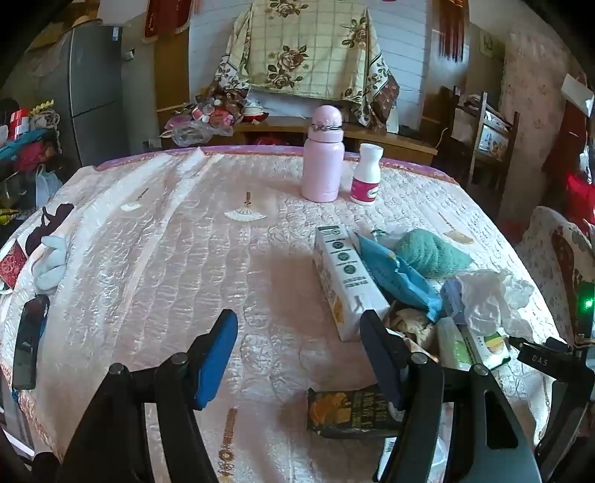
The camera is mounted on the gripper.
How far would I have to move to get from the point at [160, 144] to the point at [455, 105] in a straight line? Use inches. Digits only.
91
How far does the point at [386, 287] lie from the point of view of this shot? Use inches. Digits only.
8
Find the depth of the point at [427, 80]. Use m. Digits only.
1.07
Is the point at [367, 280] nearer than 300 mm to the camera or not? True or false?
True
